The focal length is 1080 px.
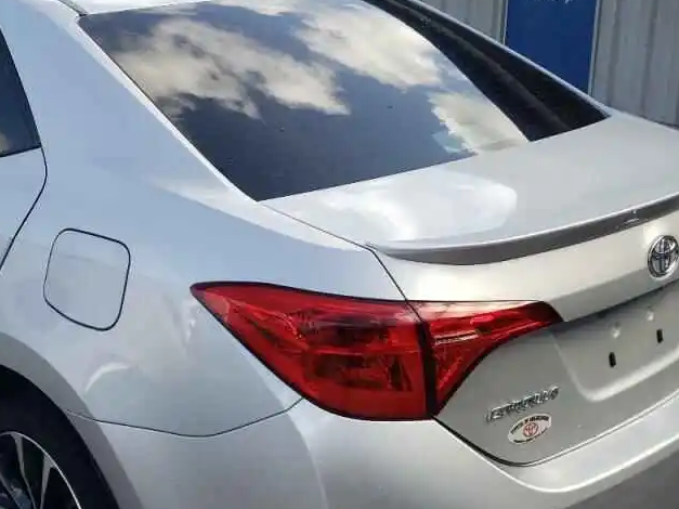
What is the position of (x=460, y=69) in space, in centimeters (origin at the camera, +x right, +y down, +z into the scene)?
(32, -49, 290)

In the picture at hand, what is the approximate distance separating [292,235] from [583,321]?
587 millimetres

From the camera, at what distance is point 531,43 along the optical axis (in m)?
8.92

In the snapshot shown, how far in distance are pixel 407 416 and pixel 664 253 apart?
700 millimetres

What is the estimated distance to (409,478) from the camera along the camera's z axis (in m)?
1.89

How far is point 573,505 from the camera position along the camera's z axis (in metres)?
2.07

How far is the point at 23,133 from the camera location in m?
2.44

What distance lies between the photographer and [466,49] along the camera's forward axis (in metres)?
3.07

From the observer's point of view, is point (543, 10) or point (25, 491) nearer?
point (25, 491)

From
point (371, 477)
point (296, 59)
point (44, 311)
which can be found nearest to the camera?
point (371, 477)

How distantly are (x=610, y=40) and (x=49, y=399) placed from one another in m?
6.95

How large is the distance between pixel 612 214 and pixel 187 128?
88 cm

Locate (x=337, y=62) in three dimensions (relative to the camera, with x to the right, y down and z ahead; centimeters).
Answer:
(-1, -48, 270)

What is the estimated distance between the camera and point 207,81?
8.06 ft

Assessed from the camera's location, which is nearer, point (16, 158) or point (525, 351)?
point (525, 351)

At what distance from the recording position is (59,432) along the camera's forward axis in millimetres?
2262

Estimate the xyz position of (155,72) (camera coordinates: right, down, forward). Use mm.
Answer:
(-419, -415, 2434)

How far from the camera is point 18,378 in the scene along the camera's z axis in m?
2.35

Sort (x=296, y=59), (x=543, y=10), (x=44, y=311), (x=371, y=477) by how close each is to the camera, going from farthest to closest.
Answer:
1. (x=543, y=10)
2. (x=296, y=59)
3. (x=44, y=311)
4. (x=371, y=477)

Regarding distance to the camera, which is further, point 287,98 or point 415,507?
point 287,98

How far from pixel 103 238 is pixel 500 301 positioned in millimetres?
795

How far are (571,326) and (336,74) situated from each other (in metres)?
0.92

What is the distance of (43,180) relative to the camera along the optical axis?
7.62 feet
